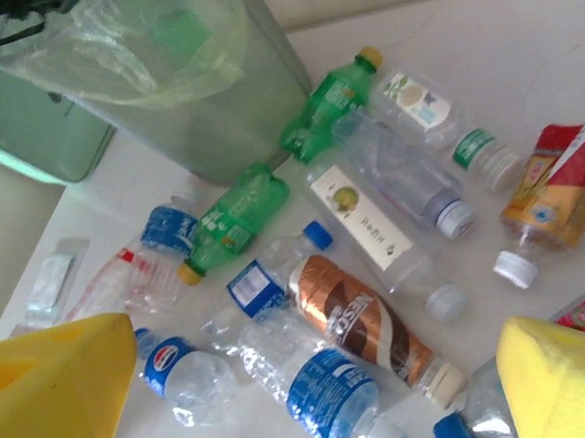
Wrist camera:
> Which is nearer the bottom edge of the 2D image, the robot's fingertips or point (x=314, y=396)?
Point (x=314, y=396)
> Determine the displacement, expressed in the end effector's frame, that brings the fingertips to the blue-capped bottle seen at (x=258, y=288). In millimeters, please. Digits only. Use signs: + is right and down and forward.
(-54, +205, +253)
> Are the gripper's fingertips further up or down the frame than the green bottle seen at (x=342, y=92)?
Down
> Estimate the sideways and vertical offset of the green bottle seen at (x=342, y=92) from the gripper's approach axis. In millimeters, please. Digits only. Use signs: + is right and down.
(+31, +54)
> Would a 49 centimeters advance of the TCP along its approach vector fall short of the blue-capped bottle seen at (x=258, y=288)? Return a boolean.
False
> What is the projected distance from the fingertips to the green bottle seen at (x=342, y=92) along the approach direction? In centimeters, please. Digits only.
40.9
